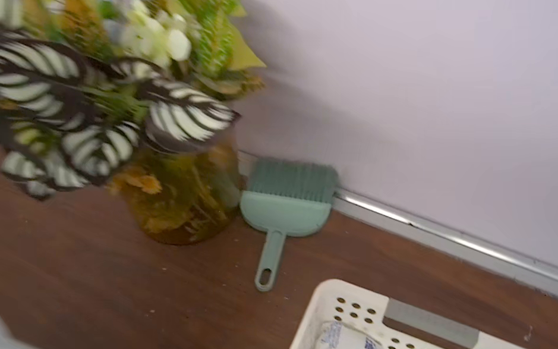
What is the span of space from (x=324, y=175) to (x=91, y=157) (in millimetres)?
321

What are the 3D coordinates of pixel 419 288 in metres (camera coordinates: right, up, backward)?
(0.167, -0.127, -0.457)

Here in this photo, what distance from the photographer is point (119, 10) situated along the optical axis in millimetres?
333

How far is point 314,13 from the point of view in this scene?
1.371 feet

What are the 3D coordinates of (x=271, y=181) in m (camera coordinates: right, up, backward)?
(-0.009, -0.012, -0.549)

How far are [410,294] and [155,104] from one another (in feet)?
1.113

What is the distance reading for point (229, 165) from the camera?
48.9cm

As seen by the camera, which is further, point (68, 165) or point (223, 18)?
point (223, 18)

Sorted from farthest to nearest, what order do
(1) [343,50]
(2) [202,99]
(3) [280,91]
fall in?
1. (3) [280,91]
2. (1) [343,50]
3. (2) [202,99]

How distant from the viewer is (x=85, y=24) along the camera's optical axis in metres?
0.315

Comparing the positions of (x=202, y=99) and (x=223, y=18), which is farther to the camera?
(x=223, y=18)

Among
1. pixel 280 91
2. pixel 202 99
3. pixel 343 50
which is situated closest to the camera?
pixel 202 99

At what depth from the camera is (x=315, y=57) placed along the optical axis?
44.5cm

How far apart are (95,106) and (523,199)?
1.365 ft

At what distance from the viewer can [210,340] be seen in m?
0.419

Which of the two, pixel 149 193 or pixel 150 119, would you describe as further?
pixel 149 193

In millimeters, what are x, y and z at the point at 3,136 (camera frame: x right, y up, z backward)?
(-183, 22, -273)

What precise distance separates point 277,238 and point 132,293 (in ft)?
0.613

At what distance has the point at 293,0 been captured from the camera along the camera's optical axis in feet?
1.381

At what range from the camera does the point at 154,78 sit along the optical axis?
286 mm

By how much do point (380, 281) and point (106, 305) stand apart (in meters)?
0.325

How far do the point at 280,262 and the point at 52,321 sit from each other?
0.272 meters

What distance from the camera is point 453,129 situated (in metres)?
0.417
